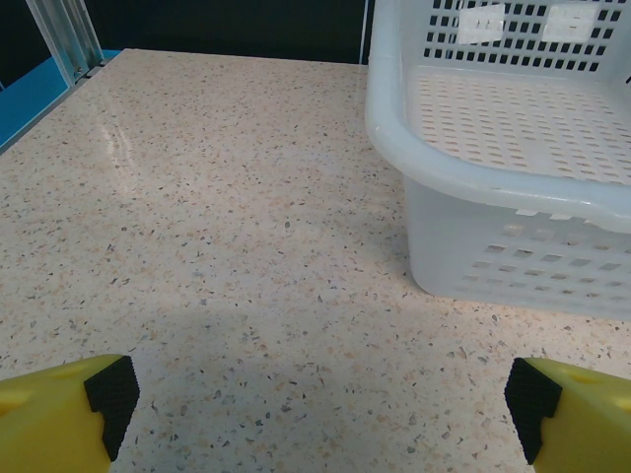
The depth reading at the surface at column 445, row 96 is three hundred forty-four millimetres.
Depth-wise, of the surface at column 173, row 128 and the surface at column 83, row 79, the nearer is the surface at column 173, row 128.
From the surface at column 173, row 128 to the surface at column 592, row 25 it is three hundred eighty-one millimetres.
